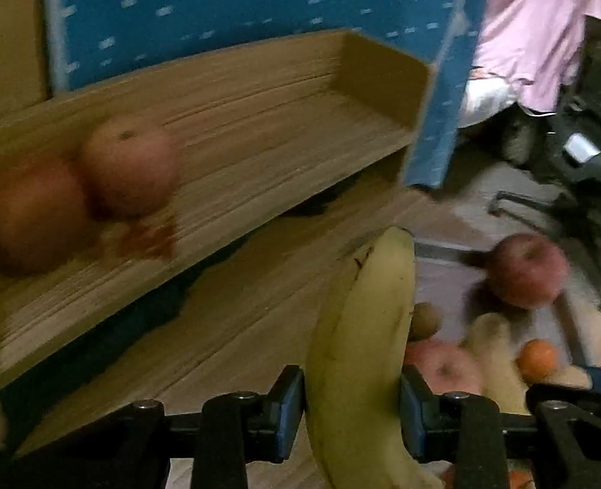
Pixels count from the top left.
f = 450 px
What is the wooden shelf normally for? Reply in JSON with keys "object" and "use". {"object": "wooden shelf", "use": "holding or storing items"}
Estimate the true distance between the yellow banana seen at (363, 353) and the wooden shelf seen at (256, 142). [cm] Format: JSON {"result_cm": 25.9}
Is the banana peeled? No, it isn't
So which is further, the point at (591, 109) or the wooden shelf seen at (256, 142)? Format: JSON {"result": "point at (591, 109)"}
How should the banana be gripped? Gently, to avoid bruising it
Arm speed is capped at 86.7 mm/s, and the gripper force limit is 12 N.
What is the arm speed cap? 86.7 mm/s
